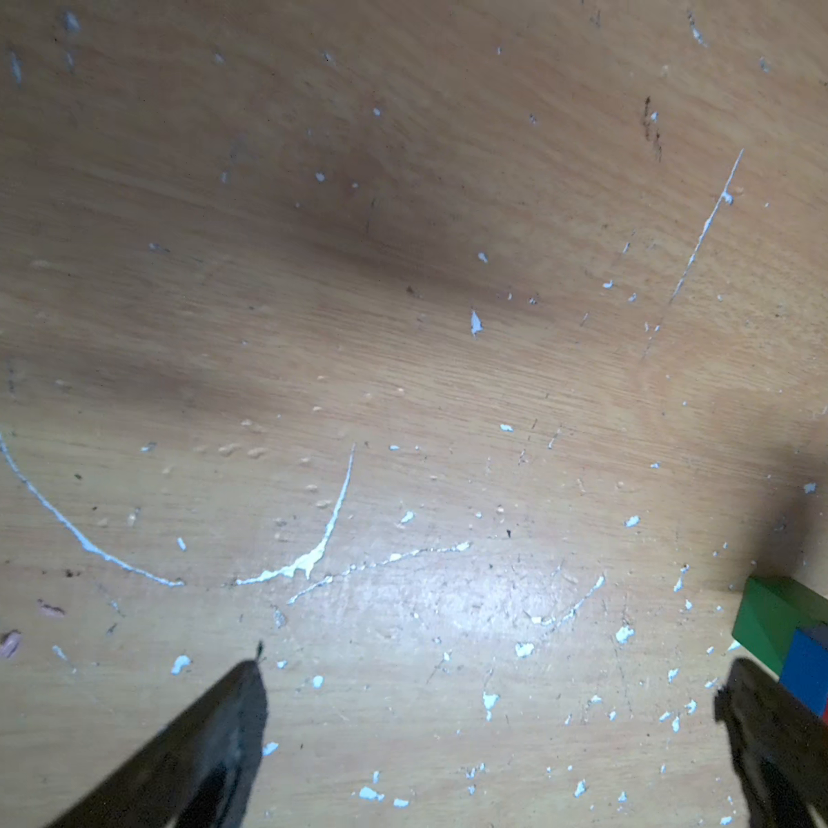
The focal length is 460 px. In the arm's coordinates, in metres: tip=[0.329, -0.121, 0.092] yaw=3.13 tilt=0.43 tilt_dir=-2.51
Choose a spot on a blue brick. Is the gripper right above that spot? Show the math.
Blue brick: pixel (820, 645)
Spot straight below the gripper: (406, 515)
Error right in the picture ≈ 0.153 m
Error up in the picture ≈ -0.052 m
Picture right, in the arm's axes = (cos(yaw), sin(yaw)) = (cos(3.13), sin(3.13)) = (-1.000, 0.012)
Picture up, in the arm's axes = (-sin(yaw), cos(yaw)) = (-0.012, -1.000)
Move = error right * picture right + error up * picture up = 0.153 * (-1.000, 0.012) + (-0.052) * (-0.012, -1.000) = (-0.152, 0.054) m
New position = tip + move = (0.329, -0.121) + (-0.152, 0.054) = (0.177, -0.067) m
Distance to move = sqrt((-0.152)^2 + 0.054^2) = 0.161 m
Lined up (within 0.02 m)? 0.161 >= 0.02, so no
